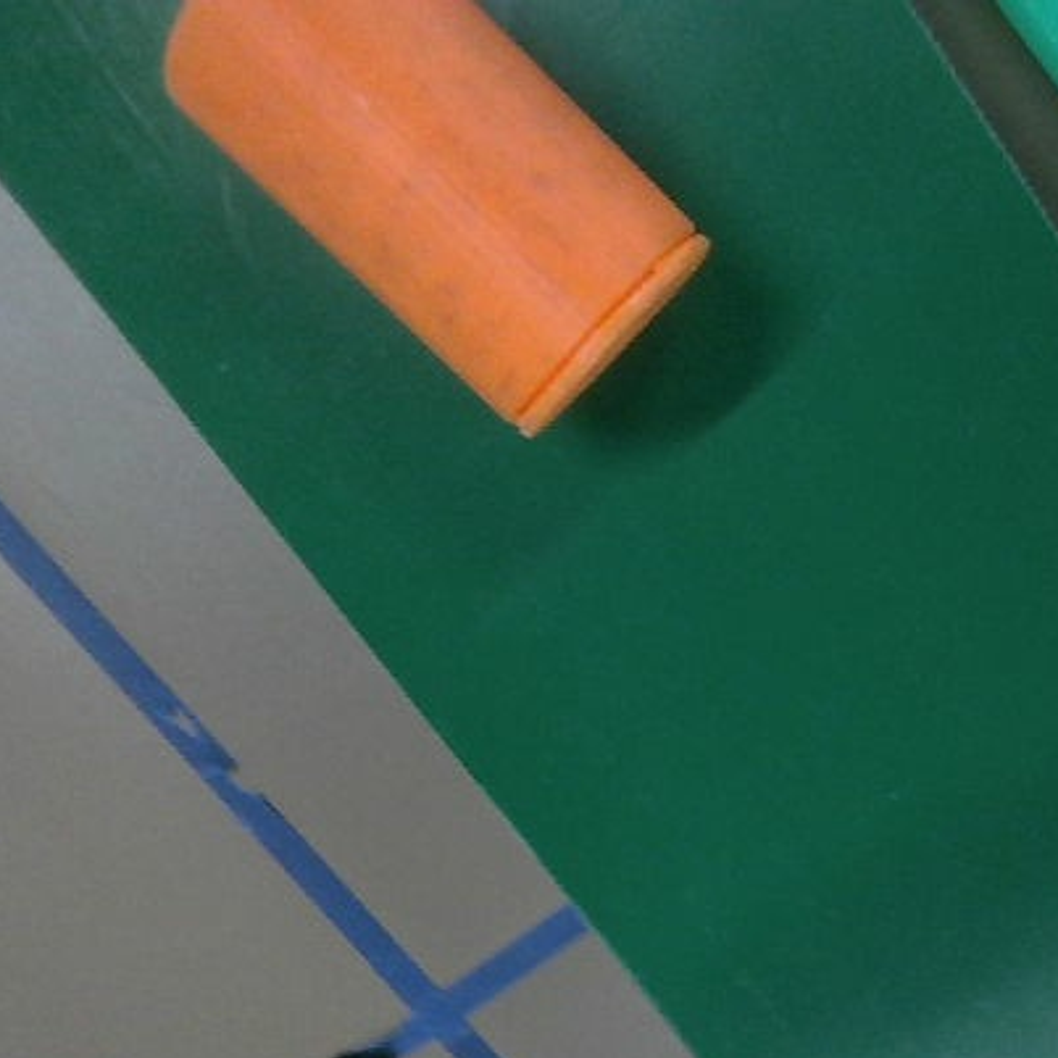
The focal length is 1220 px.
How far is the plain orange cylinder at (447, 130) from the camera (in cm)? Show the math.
True span: about 4.3 cm
Opposite edges: (333, 250), (522, 53)
Apparent span = sqrt((522 - 333)^2 + (250 - 53)^2) = 273 px
Distance from the camera = focal length * true span / apparent span = 1220 * 4.3 / 273 = 19.2 cm
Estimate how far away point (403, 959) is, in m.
0.332
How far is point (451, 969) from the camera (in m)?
0.332
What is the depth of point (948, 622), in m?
0.234
